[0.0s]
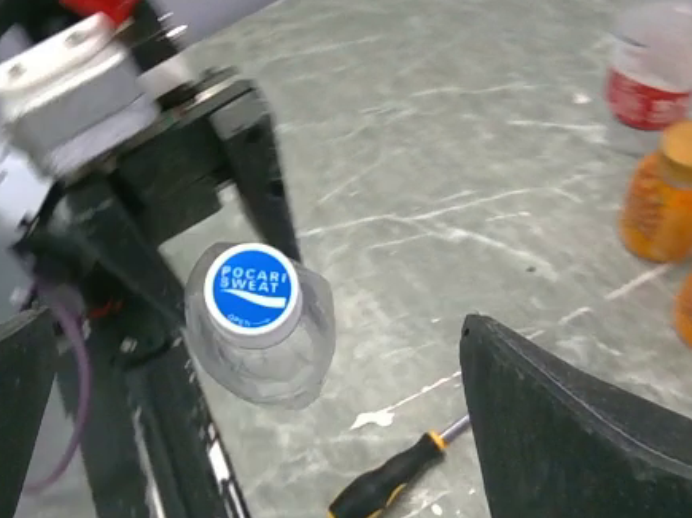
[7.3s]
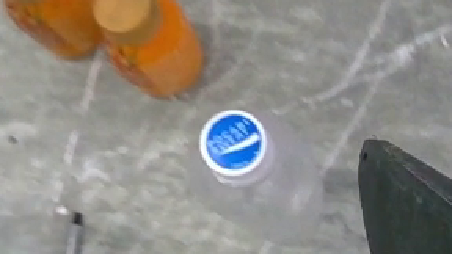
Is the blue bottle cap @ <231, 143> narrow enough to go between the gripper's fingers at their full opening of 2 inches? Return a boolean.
True

